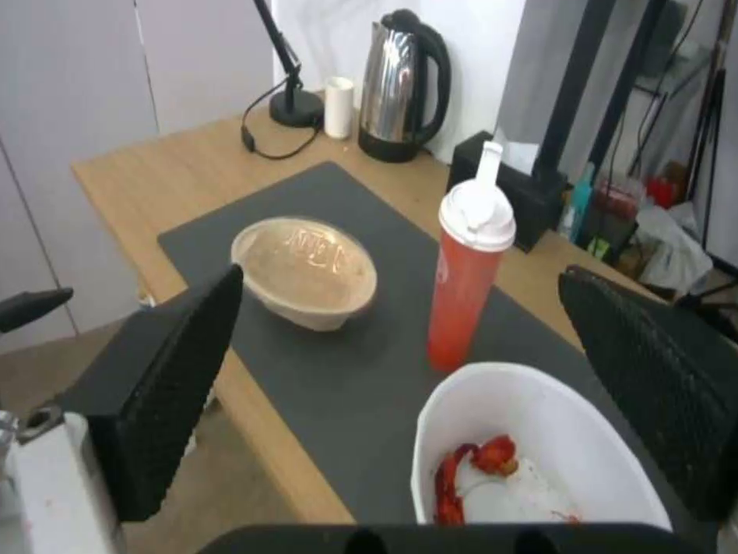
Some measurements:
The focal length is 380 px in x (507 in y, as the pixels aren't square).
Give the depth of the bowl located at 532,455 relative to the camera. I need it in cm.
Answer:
44.0 centimeters
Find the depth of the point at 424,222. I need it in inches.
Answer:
30.1 inches
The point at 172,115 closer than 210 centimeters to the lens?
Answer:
yes
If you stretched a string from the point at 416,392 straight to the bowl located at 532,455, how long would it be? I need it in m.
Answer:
0.149 meters
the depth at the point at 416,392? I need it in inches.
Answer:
19.9 inches
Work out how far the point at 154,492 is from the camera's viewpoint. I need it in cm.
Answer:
7.7 centimeters
